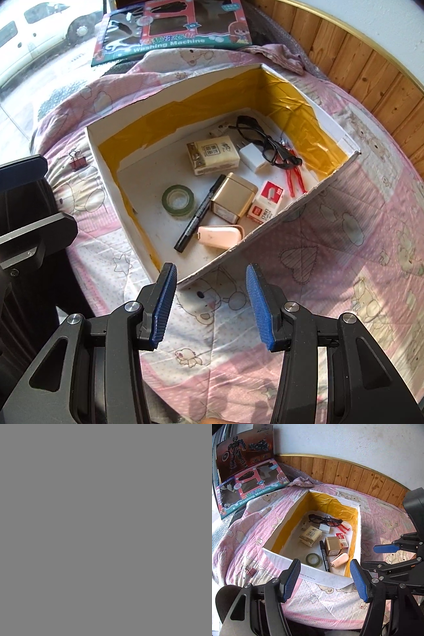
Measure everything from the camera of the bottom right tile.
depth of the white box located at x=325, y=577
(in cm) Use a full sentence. The distance between the camera and the white box located at x=325, y=577 comes out to 20.6 cm.
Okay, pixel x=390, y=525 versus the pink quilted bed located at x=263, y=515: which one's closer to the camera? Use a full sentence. Out of pixel x=390, y=525 and the pink quilted bed located at x=263, y=515, closest to the camera is the pink quilted bed located at x=263, y=515.
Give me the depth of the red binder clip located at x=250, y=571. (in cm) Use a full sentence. The red binder clip located at x=250, y=571 is at a depth of 26.2 cm.
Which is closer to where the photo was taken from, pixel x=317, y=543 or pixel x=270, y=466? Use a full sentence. Comparing pixel x=317, y=543 and pixel x=270, y=466, the smaller distance from the camera belongs to pixel x=317, y=543.
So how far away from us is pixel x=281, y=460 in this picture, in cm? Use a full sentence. From where the picture was taken, pixel x=281, y=460 is about 63.9 cm away.
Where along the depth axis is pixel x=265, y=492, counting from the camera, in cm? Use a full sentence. Pixel x=265, y=492 appears at a camera distance of 49.7 cm.
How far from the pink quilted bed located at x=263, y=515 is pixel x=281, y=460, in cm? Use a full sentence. The real-world distance between pixel x=281, y=460 and the pink quilted bed located at x=263, y=515 is approximately 53.2 cm.
